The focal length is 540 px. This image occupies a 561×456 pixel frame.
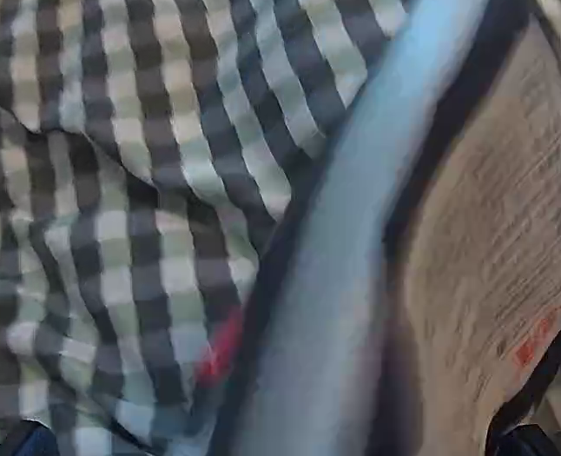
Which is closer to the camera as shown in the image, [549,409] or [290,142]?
[549,409]

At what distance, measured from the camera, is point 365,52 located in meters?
0.145

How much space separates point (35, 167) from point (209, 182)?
0.216ft

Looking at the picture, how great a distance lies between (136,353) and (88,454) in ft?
0.099

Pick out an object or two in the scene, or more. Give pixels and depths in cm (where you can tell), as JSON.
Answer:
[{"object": "tissue pack", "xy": [385, 305]}, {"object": "checked blanket", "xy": [20, 96], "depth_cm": 17.1}]

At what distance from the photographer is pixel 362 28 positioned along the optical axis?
0.489 feet

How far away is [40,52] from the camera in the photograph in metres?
0.175

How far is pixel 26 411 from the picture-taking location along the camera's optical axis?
0.129 m

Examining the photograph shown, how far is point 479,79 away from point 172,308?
0.103 meters

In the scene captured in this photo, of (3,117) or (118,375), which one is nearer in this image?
(118,375)

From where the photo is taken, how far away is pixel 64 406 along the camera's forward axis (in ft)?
0.424

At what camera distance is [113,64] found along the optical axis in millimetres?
172

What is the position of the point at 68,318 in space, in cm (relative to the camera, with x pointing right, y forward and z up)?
(-6.2, 14.6, -2.6)

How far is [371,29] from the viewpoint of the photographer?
5.84 inches

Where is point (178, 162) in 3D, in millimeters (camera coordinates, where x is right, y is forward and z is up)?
(-31, 160, 20)

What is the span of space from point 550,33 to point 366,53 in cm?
6.0

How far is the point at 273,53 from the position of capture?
156 millimetres

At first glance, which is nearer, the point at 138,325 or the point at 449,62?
the point at 449,62
